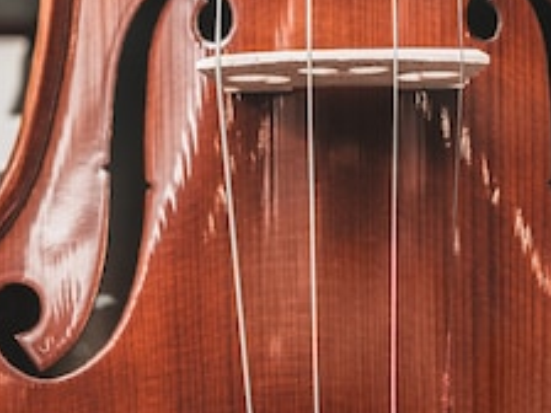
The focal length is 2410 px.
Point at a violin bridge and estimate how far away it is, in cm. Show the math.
Position in the image: (345, 67)
Opposite edges: (198, 70), (488, 65)
Size in pixels = sqrt((488 - 198)^2 + (70 - 65)^2) = 290 px
Physical size: about 4.3 cm
Depth = focal length * physical size / size in pixels = 2410 * 4.3 / 290 = 35.7 cm
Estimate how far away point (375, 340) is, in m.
0.369
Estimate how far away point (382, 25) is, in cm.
37.6
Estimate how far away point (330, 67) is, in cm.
35.6
